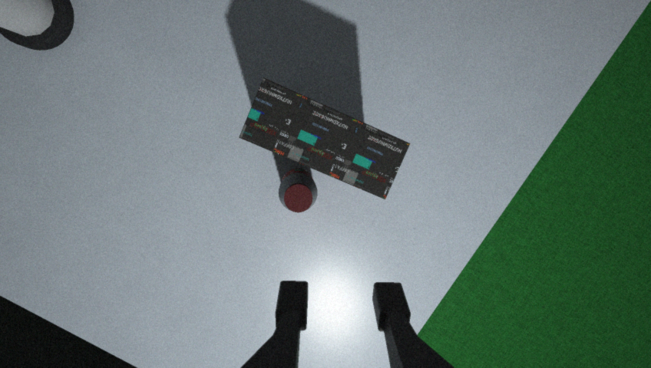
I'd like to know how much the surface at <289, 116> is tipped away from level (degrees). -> 0
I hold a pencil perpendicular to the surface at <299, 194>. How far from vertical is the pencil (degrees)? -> 0
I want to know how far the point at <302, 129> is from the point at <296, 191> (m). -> 0.088
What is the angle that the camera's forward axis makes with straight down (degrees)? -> 8
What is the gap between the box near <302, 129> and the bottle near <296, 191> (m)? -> 0.015
